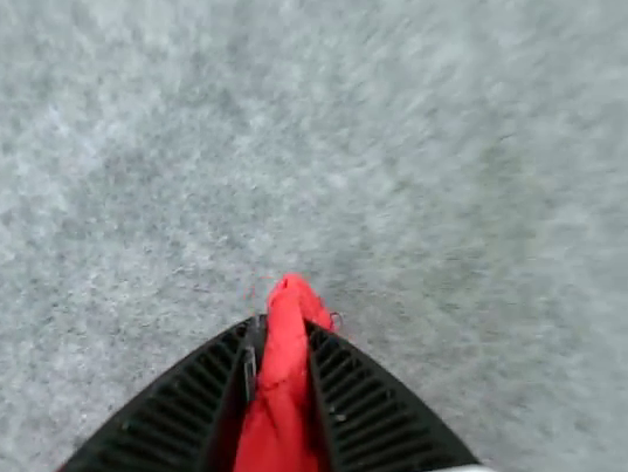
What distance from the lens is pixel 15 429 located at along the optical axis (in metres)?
0.17

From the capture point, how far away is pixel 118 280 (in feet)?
0.57

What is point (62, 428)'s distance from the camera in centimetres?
17.4

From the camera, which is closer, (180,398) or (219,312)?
(180,398)

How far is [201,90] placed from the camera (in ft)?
0.56

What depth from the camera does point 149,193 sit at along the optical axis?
172 millimetres

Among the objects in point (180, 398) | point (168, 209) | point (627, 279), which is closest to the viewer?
point (180, 398)

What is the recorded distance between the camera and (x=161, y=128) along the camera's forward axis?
0.17m

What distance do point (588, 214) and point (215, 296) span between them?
14.5 cm

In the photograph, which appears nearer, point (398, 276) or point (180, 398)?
point (180, 398)

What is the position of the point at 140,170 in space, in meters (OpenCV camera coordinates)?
(-0.056, -0.021, 0.170)

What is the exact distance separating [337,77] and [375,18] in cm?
2.4

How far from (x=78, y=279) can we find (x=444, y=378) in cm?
13.7

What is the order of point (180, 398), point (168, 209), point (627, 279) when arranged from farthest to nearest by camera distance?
point (627, 279), point (168, 209), point (180, 398)

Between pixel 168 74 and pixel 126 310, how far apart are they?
0.08 metres

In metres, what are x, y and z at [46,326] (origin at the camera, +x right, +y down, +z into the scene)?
(-0.086, 0.029, 0.170)

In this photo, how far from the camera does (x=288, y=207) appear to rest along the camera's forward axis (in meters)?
0.18

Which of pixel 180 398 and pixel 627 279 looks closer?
pixel 180 398

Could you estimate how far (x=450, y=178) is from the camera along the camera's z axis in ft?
0.65

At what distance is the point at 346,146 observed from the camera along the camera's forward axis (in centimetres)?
18.6

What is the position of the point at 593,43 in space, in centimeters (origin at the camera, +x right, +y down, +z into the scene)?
(10.3, -7.1, 20.2)

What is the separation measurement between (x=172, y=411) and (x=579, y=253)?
6.84 inches

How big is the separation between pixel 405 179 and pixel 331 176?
0.090ft
